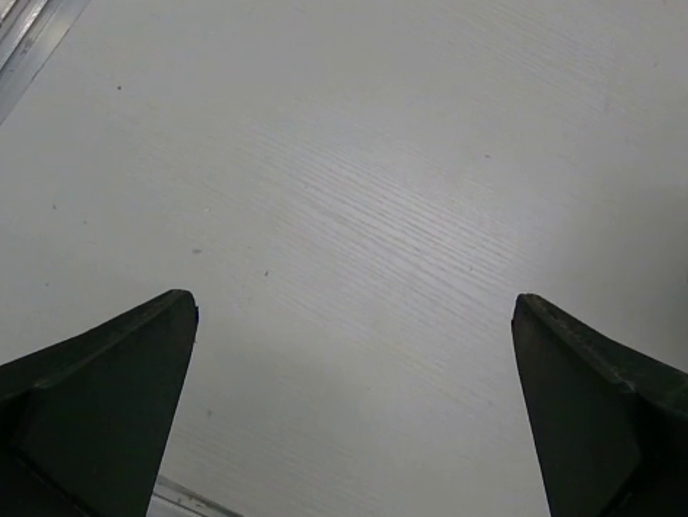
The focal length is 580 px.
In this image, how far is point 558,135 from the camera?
0.421 meters

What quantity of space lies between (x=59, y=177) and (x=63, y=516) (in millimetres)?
340

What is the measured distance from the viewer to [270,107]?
1.328 ft

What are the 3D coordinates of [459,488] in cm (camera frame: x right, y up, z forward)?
(7.6, -15.1, 37.7)

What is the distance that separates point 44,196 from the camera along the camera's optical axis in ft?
1.255

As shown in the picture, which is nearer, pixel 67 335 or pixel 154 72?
pixel 67 335

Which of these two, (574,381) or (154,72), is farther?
(154,72)

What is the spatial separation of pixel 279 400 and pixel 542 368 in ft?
0.906

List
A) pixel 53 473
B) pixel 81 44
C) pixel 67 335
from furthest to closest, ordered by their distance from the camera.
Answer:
pixel 81 44 → pixel 67 335 → pixel 53 473

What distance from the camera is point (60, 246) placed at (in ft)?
1.243

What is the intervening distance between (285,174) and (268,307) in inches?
3.63

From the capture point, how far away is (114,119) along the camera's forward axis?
394 mm

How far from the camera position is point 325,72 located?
1.352ft

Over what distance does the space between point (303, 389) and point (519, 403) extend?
0.147 meters

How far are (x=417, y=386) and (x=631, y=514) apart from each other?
0.307 meters

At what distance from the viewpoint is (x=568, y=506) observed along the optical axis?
107 millimetres

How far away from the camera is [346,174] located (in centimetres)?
40.3

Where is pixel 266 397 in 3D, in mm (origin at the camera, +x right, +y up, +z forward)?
(-50, -90, 376)

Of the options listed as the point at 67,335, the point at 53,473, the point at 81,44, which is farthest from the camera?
the point at 81,44

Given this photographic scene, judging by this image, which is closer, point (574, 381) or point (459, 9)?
point (574, 381)

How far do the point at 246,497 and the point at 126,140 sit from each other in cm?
24.7

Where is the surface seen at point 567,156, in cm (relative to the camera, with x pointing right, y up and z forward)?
(16.8, 7.6, 41.9)

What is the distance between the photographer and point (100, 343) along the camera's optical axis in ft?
0.351
